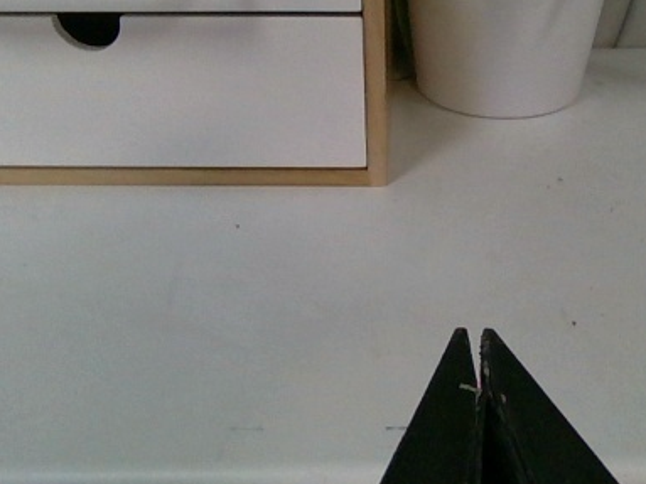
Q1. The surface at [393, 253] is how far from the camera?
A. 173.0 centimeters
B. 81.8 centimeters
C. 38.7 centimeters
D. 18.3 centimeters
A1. C

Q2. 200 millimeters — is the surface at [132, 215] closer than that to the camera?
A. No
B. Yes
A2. A

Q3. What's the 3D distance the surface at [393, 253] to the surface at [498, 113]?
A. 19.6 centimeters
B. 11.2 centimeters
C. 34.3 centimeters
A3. A

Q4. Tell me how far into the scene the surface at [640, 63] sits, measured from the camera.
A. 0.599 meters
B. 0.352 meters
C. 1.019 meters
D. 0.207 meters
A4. A

